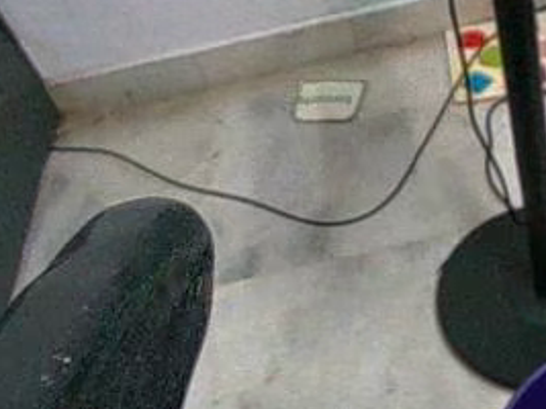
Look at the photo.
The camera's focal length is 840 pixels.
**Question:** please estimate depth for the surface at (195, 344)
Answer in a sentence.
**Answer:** Its depth is about 10.2 cm.

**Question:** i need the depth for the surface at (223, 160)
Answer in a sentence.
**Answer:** Its depth is about 132.4 cm.

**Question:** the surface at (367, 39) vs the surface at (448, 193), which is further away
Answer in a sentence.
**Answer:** That's the surface at (367, 39).

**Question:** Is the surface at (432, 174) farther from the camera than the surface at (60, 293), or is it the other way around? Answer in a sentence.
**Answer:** That's the surface at (432, 174).

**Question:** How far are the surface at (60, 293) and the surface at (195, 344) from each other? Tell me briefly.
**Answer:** 2.9 cm or so.

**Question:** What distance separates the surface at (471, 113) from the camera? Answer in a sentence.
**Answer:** The surface at (471, 113) sits about 124.1 cm away.

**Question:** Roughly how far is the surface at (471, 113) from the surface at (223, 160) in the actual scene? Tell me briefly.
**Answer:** Close to 39.0 cm.

